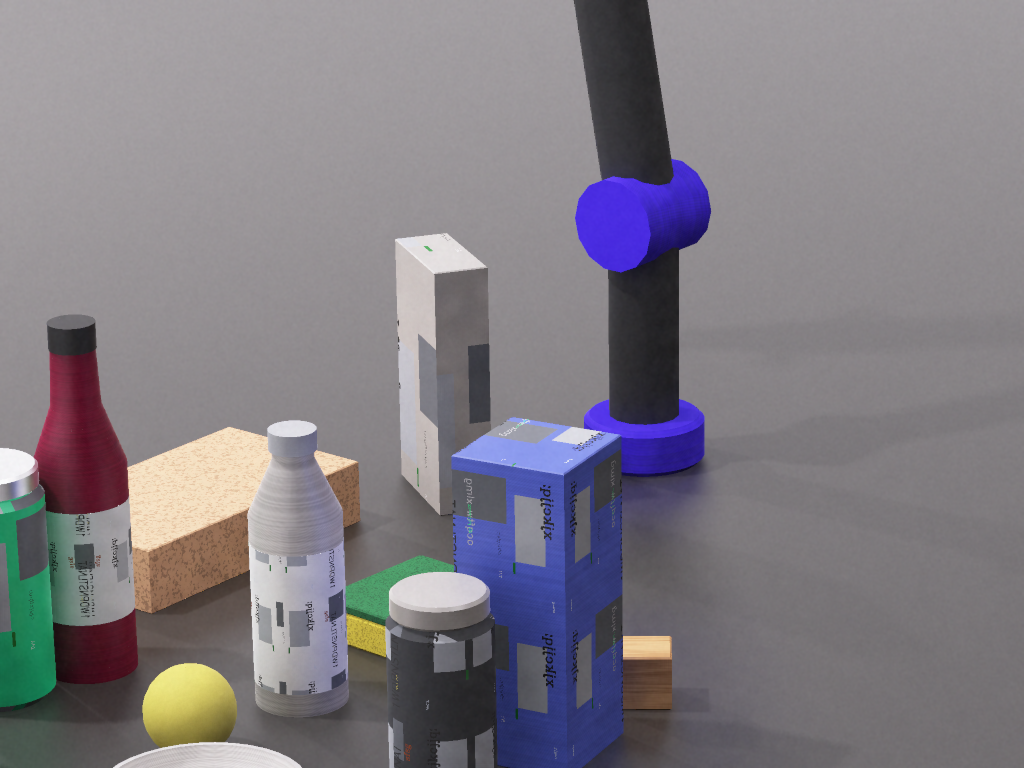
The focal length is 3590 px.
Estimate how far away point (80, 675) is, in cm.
226.5
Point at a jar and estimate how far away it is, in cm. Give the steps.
Pixel: (441, 673)
Opposite edges: (387, 671), (495, 669)
Size in pixels = √((495 − 387)² + (671 − 669)²) = 108 px
True size ≈ 6.2 cm
Depth = focal length × true size / size in pixels = 3590 × 6.2 / 108 = 206.1 cm
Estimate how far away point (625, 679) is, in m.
2.209
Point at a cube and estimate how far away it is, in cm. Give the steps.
Pixel: (647, 673)
Opposite edges: (647, 636), (647, 709)
Size in pixels = 709 − 636 = 73 px
True size ≈ 4.6 cm
Depth = focal length × true size / size in pixels = 3590 × 4.6 / 73 = 226.2 cm
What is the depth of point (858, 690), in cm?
223.9
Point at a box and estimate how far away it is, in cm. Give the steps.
Pixel: (440, 359)
Opposite edges: (440, 234), (448, 514)
Size in pixels = √((448 − 440)² + (514 − 234)²) = 280 px
True size ≈ 19.9 cm
Depth = focal length × true size / size in pixels = 3590 × 19.9 / 280 = 255.1 cm
